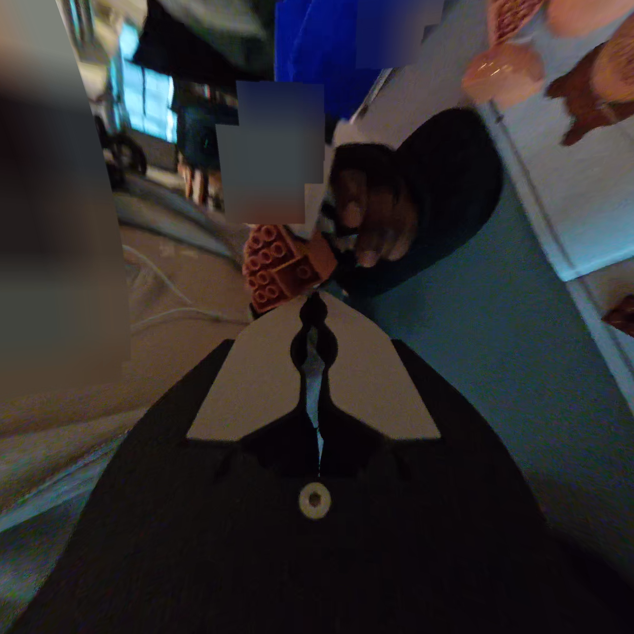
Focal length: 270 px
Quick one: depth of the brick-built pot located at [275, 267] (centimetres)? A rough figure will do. 12
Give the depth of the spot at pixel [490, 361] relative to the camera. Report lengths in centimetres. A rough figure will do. 18
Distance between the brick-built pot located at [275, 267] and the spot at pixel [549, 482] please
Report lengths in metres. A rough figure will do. 0.19
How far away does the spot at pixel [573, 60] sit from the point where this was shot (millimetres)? 163
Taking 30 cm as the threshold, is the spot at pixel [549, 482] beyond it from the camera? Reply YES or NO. NO
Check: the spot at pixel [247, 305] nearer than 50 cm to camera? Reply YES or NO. YES
